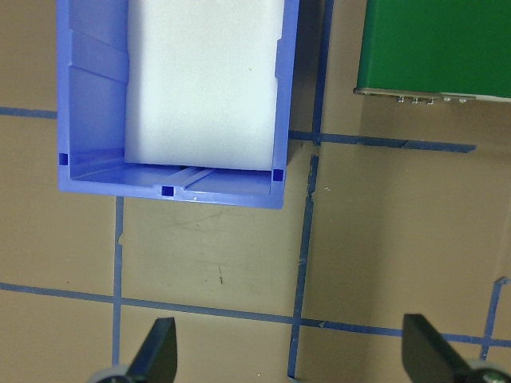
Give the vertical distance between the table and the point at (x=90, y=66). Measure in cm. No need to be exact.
11

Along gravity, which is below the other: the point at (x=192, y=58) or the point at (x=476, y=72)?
point at (x=192, y=58)

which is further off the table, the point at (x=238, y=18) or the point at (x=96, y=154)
point at (x=96, y=154)

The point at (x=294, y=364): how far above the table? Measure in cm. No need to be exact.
0

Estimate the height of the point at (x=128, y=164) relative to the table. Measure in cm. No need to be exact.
4

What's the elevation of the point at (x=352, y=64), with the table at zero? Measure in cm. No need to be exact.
0

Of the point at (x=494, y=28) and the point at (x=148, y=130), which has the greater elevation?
point at (x=494, y=28)

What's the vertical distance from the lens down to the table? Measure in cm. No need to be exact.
45

